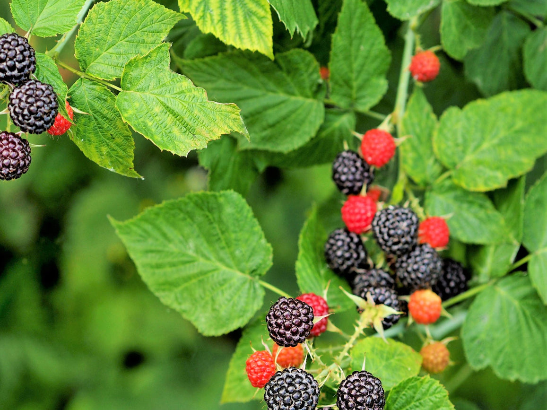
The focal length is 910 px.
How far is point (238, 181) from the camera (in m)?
0.301
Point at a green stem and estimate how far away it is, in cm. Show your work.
Location: (401, 105)
Edges: (396, 202), (412, 19)
Span in the image = √((412 − 396)² + (202 − 19)²) = 184 px
Real span ≈ 5.9 cm
Depth = focal length × real span / span in the image = 910 × 5.9 / 184 = 29.2 cm
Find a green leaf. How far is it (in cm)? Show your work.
Location: (201, 257)
Edges: (144, 211), (260, 305)
Span in the image = √((260 − 144)² + (305 − 211)²) = 149 px
Real span ≈ 4.5 cm
Depth = focal length × real span / span in the image = 910 × 4.5 / 149 = 27.5 cm
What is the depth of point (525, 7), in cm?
31.0
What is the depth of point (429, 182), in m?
0.289
